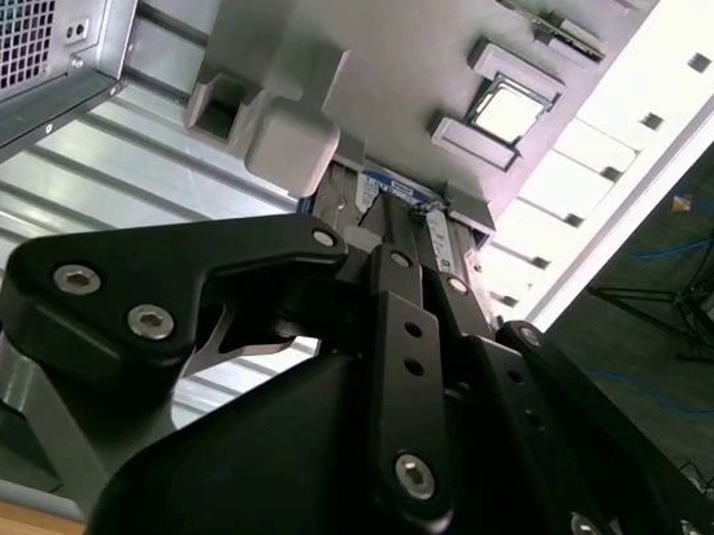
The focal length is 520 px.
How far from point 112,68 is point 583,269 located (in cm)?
34.6

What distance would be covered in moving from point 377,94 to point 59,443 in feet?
0.90

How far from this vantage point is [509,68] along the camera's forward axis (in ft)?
0.95

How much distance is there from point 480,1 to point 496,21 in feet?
0.05

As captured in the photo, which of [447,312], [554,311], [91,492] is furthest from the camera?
[554,311]

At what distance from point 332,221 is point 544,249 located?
195mm

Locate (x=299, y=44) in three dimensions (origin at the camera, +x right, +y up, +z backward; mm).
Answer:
(-34, 130, -296)

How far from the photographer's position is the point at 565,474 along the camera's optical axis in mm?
74

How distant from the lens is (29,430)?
3.15 inches

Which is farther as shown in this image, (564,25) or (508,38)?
(508,38)

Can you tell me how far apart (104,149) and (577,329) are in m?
1.34

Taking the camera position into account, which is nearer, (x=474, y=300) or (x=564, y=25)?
(x=474, y=300)

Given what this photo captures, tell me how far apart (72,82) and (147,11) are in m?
0.06

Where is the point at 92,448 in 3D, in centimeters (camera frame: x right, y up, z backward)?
(-3.4, -2.3, -6.7)

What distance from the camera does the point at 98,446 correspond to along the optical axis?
0.07 metres

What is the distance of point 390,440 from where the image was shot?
68 millimetres

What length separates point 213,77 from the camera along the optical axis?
28.7 cm

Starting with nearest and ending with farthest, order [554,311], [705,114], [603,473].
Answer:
1. [603,473]
2. [705,114]
3. [554,311]

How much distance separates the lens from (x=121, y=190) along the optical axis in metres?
0.36

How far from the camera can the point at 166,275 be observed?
0.08m

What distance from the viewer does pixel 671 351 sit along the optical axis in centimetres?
142.4

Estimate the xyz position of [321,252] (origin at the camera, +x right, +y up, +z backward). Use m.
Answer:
(-0.007, 0.003, -0.109)
